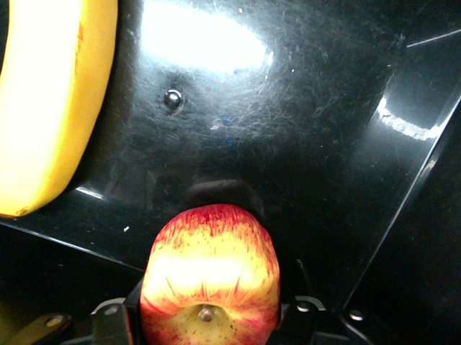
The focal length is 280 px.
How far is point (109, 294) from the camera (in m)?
0.164
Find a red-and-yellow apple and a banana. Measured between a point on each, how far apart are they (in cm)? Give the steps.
Red-and-yellow apple: at (210, 277), depth ~ 11.3 cm
Banana: at (50, 108), depth ~ 12.2 cm
Offset across the image ~ 10.0 cm
Depth offset = 12.2 - 11.3 = 0.9 cm
Straight-line distance = sqrt(offset across the image**2 + depth offset**2) = sqrt(10.0**2 + 0.9**2) = 10.0 cm
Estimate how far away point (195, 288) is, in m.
0.113
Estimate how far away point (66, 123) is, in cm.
12.7
